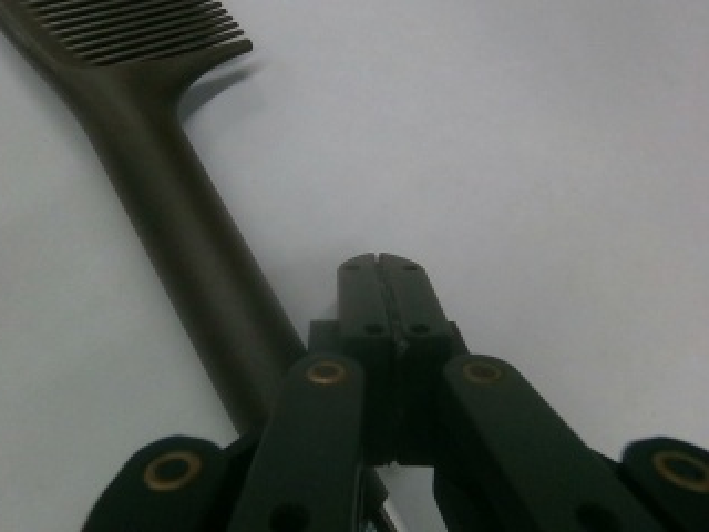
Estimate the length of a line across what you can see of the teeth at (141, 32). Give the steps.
True span ≈ 4.5 cm
Edges: (52, 32), (240, 32)
Span in the image = 240 - 52 = 188 px
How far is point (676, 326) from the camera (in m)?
0.13
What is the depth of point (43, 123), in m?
0.11
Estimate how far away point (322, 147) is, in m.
0.13
